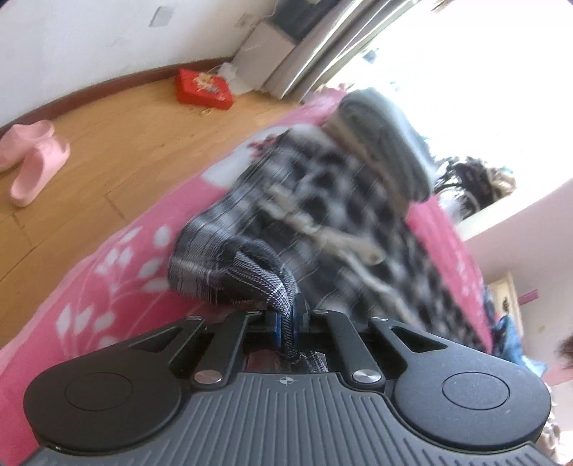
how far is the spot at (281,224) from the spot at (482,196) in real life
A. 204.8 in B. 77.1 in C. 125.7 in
B
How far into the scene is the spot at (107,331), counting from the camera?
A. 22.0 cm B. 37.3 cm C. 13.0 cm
C
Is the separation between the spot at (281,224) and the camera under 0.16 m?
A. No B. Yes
A
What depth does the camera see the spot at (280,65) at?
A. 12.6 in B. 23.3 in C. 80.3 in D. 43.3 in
D
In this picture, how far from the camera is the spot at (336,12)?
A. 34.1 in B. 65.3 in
A
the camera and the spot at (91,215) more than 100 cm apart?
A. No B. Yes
A
